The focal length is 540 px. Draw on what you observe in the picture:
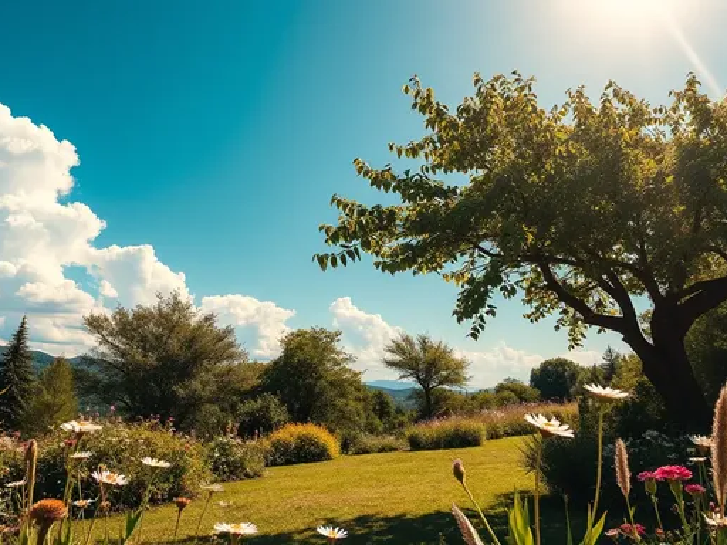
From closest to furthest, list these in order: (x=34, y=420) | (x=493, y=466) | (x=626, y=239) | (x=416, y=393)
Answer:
(x=626, y=239), (x=493, y=466), (x=34, y=420), (x=416, y=393)

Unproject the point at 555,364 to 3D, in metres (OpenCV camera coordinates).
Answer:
(22.46, 10.77, 65.50)

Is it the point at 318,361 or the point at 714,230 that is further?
the point at 318,361

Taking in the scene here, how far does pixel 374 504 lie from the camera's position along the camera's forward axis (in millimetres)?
8202

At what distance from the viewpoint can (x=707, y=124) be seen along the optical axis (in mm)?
8630

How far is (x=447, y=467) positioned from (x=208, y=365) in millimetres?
16401

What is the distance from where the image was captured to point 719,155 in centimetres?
802

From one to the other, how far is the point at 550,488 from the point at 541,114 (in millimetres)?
5788

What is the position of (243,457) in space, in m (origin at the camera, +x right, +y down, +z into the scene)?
(-2.96, 4.56, 13.10)

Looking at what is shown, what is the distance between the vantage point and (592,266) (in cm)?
848

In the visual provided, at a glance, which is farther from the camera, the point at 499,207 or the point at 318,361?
the point at 318,361

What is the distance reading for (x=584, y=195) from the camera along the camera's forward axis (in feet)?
26.1

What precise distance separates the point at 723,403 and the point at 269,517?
277 inches

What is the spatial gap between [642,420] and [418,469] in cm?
474

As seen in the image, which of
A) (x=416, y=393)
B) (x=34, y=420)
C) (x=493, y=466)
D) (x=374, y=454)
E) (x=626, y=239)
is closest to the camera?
(x=626, y=239)

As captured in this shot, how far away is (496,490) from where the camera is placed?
8869 mm

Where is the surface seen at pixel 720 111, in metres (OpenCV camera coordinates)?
(5.39, -2.44, 8.65)

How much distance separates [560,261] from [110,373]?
75.8 ft

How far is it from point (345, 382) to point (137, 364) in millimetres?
10230

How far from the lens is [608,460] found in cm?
743

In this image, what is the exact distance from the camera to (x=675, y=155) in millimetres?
8365

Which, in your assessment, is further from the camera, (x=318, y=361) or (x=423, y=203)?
(x=318, y=361)

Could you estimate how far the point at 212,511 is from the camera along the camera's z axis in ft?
25.8
